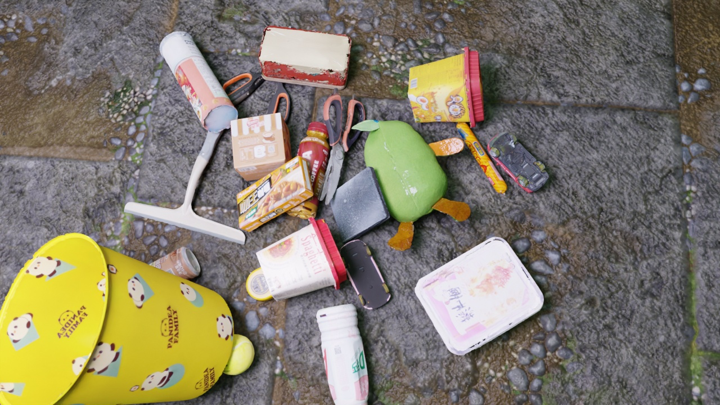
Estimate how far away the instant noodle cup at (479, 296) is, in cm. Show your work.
Edge pixels: (431, 321), (525, 267)
Real size: about 17.8 cm
Size in the image = sqrt((525 - 431)^2 + (321 - 267)^2) = 108 px
Focal length: about 520 px
Depth = focal length * real size / size in the image = 520 * 17.8 / 108 = 85.7 cm
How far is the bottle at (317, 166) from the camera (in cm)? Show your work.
Edge pixels: (319, 122), (302, 219)
Real size: about 17.9 cm
Size in the image = sqrt((319 - 302)^2 + (219 - 122)^2) = 98 px
Depth = focal length * real size / size in the image = 520 * 17.9 / 98 = 95.0 cm
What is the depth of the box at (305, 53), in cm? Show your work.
Edge pixels: (259, 52), (349, 63)
Real size: about 17.1 cm
Size in the image = sqrt((349 - 259)^2 + (63 - 52)^2) = 91 px
Depth = focal length * real size / size in the image = 520 * 17.1 / 91 = 97.7 cm
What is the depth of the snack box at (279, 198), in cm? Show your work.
Edge pixels: (238, 216), (310, 174)
Real size: about 14.5 cm
Size in the image = sqrt((310 - 238)^2 + (216 - 174)^2) = 83 px
Depth = focal length * real size / size in the image = 520 * 14.5 / 83 = 90.8 cm
